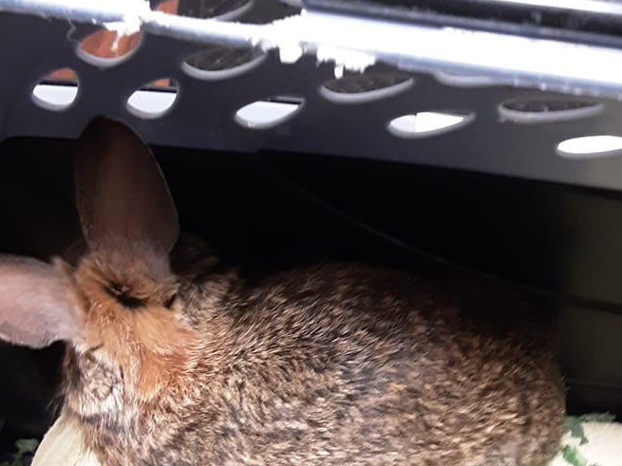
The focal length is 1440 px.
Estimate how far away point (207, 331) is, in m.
0.543
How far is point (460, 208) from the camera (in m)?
0.537
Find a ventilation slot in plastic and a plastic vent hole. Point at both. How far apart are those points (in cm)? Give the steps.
Ventilation slot in plastic: pixel (426, 124), depth ≈ 50.8 cm
Plastic vent hole: pixel (548, 109), depth ≈ 48.6 cm
Difference across the image ≈ 4.0 cm
Depth difference = 50.8 - 48.6 = 2.2 cm
Total distance = sqrt(difference across the image^2 + depth difference^2) = sqrt(4.0^2 + 2.2^2) = 4.6 cm
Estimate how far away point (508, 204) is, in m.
0.527
